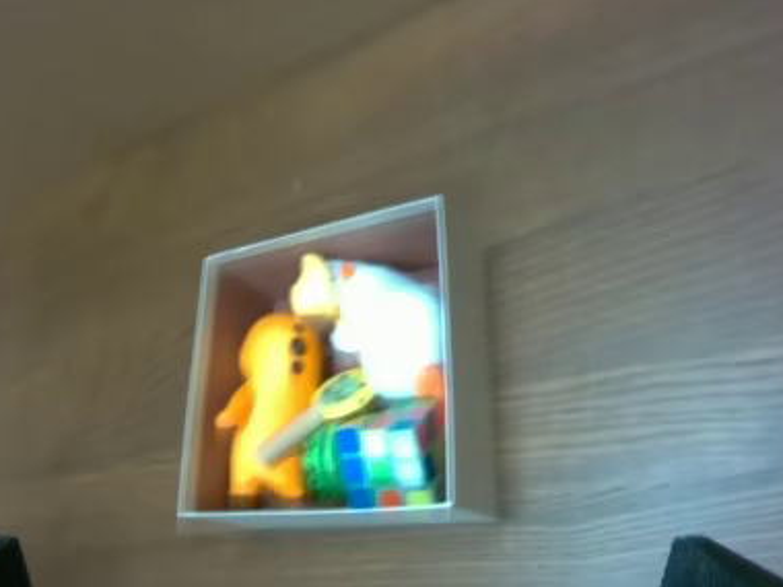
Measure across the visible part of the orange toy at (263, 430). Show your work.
Actual size ≈ 13.4 cm
Edges: (254, 498), (281, 313)
Apparent size = √((281 − 254)² + (498 − 313)²) = 187 px
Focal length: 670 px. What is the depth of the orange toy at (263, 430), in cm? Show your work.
Distance = focal length × actual size / apparent size = 670 × 13.4 / 187 = 48.0 cm
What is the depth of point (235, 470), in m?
0.471
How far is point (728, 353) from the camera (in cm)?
39.1
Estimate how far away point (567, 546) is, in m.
0.401
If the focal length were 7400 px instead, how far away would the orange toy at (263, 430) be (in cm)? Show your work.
Distance = focal length × actual size / apparent size = 7400 × 13.4 / 187 = 530.3 cm
